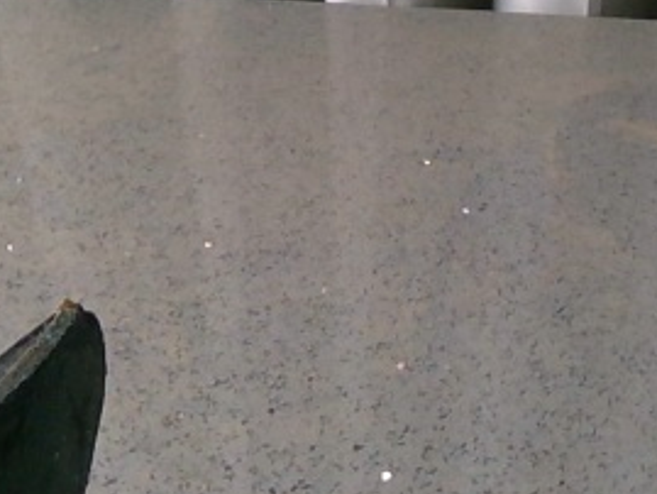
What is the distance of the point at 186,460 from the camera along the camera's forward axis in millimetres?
402

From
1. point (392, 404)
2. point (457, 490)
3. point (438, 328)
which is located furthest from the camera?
point (438, 328)

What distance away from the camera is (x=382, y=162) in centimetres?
56.5

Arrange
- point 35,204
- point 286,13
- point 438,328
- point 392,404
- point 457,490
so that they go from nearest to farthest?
1. point 457,490
2. point 392,404
3. point 438,328
4. point 35,204
5. point 286,13

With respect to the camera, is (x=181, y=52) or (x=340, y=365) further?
(x=181, y=52)

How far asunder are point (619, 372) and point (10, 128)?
0.39 metres

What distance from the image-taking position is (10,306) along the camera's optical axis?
1.571 ft

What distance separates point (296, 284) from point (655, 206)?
0.664ft

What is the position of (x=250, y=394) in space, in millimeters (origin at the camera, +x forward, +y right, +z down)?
(429, -33, 62)

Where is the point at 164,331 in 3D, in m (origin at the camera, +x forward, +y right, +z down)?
(0.460, -0.074, 0.038)

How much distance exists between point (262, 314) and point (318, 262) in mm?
45

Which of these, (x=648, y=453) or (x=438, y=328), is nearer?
(x=648, y=453)

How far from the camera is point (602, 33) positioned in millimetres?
693

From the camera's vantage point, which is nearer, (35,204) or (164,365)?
(164,365)

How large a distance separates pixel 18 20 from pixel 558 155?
1.388 ft

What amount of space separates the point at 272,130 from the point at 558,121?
17.7 cm

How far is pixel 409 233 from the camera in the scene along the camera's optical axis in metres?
0.51

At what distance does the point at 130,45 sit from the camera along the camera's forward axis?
2.289ft

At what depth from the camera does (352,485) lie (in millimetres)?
391

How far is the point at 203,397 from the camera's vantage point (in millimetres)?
428

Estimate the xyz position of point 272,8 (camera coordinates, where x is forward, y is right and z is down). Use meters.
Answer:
(0.743, -0.043, -0.184)

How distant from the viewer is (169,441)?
410 millimetres
